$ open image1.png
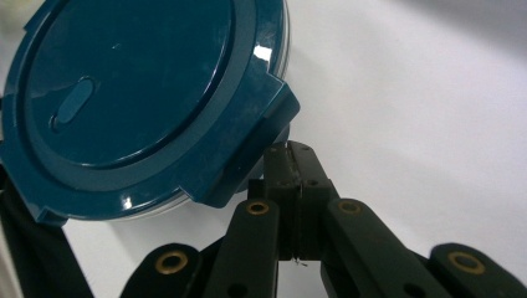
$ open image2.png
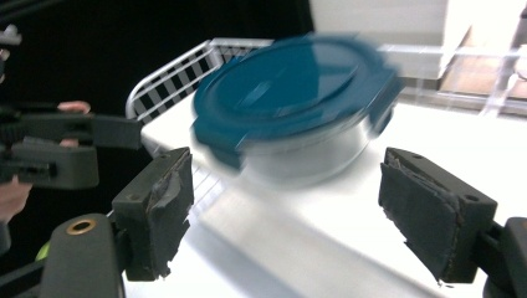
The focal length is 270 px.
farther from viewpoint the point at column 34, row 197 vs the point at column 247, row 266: the point at column 34, row 197
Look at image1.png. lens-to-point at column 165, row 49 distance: 99 mm
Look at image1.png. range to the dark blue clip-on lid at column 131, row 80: 100 mm
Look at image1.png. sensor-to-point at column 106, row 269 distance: 174 mm
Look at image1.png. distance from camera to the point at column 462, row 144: 133 mm
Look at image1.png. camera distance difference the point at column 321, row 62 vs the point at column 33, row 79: 39 mm
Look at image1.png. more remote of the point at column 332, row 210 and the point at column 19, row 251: the point at column 19, row 251
